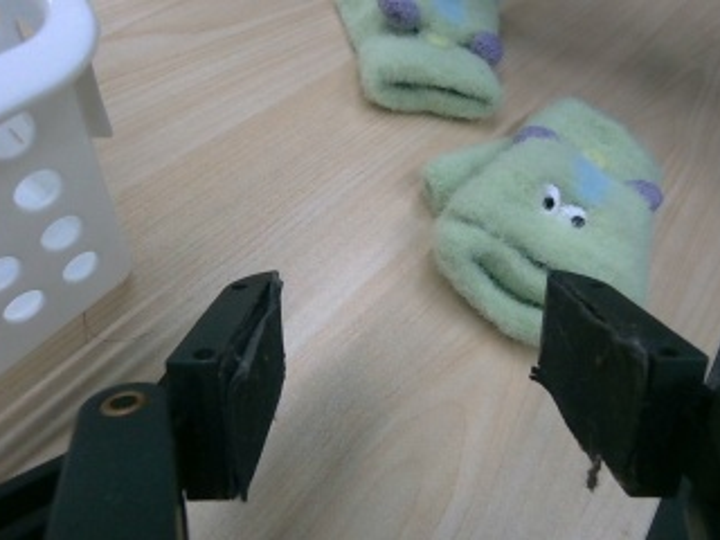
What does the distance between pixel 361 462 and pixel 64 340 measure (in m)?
0.088

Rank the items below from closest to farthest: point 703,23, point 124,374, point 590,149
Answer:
point 124,374, point 590,149, point 703,23

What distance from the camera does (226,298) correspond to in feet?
0.285

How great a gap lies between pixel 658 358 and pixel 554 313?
0.093 ft

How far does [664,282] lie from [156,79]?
21.5 cm

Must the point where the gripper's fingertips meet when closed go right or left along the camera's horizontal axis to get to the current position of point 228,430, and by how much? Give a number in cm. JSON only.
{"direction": "left", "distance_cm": 3.2}

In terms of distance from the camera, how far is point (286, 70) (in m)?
0.211

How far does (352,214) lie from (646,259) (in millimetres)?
102

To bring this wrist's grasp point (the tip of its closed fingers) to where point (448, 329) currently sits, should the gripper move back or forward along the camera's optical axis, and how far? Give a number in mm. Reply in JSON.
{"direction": "forward", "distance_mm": 46}

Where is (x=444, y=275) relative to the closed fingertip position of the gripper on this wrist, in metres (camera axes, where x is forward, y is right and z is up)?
(0.056, 0.016, 0.006)

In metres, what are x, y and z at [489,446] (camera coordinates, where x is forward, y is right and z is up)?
(0.141, 0.038, -0.051)

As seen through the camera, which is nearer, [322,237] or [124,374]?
[124,374]

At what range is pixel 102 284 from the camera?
0.453 feet

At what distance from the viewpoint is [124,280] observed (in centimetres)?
14.9

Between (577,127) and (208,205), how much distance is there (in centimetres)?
14.7

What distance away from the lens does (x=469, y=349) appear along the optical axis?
0.512ft

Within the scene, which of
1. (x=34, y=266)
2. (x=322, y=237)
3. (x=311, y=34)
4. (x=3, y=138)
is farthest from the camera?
(x=311, y=34)

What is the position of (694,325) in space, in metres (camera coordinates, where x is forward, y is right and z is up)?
(0.177, 0.125, -0.021)

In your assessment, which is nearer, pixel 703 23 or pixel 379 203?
pixel 379 203

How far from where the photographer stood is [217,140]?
0.184 m

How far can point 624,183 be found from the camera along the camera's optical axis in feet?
0.584

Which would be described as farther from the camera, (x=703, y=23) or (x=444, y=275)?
(x=703, y=23)

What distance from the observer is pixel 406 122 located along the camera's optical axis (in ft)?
0.681

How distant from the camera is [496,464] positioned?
0.139 metres

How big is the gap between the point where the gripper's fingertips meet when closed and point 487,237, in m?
0.051

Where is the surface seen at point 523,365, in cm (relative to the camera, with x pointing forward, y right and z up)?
(15.6, 5.3, -3.1)

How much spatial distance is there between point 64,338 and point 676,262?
218 mm
